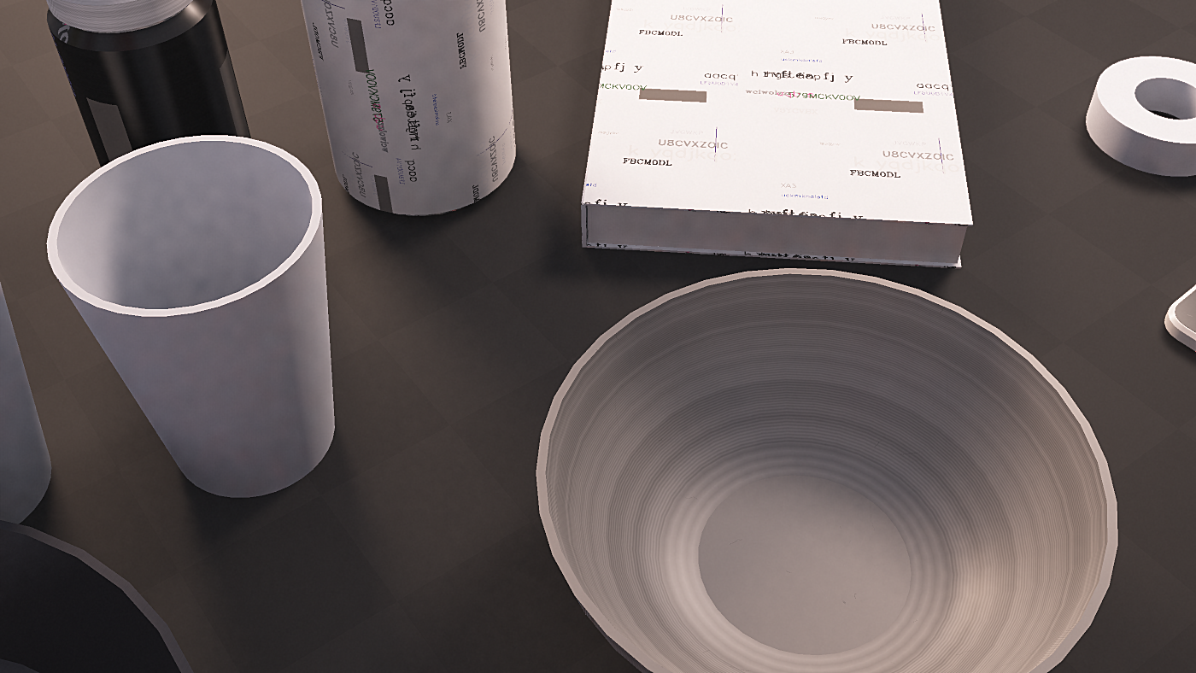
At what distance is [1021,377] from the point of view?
445mm

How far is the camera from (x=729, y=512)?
46.4 cm

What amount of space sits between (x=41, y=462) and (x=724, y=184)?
289mm

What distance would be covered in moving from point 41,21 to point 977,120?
48.1cm

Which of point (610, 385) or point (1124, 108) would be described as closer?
point (610, 385)

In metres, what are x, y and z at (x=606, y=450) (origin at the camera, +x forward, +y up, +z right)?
(0.453, -0.040, 0.003)

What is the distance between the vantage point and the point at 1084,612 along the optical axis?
37.5cm

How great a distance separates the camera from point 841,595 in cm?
44.0

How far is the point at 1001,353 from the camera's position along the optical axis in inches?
17.67

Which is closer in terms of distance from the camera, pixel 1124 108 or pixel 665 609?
pixel 665 609

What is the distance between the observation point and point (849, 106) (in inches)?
23.17

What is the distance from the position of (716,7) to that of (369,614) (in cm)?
35.4

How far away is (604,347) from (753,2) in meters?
0.270

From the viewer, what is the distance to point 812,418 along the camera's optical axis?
1.584 ft

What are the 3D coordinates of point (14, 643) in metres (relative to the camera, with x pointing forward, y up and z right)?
(0.424, -0.100, -0.190)

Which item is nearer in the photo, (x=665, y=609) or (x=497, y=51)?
(x=665, y=609)

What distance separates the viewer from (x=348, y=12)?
1.634 ft

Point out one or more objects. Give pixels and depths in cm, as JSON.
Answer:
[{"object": "bowl", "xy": [824, 485], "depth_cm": 47.1}]
